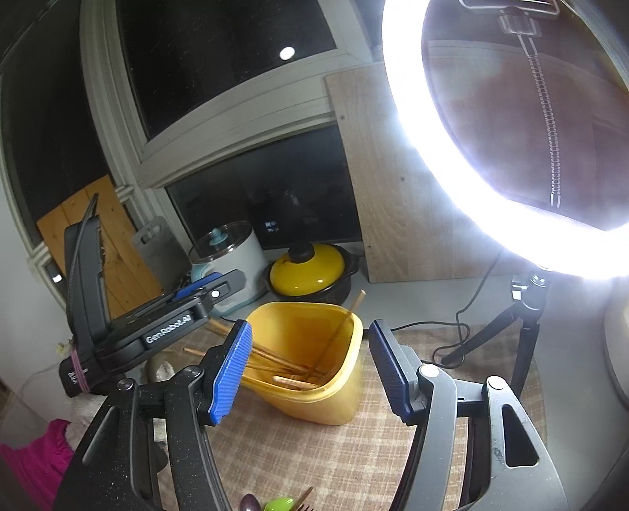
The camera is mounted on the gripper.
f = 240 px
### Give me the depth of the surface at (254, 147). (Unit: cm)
49.8

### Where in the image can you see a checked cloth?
(315, 444)

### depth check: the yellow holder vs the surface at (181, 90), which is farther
surface at (181, 90)

